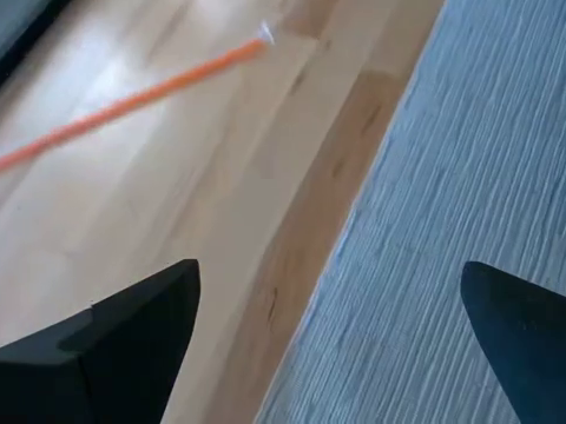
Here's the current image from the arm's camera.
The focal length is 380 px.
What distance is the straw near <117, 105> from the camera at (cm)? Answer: 32.9cm.
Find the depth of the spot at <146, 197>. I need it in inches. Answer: 11.3in.
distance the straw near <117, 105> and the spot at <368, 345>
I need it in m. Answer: 0.276m.
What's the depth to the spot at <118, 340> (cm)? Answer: 6.9cm.
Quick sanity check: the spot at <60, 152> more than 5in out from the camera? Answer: Yes.
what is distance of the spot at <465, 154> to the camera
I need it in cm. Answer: 23.5cm.
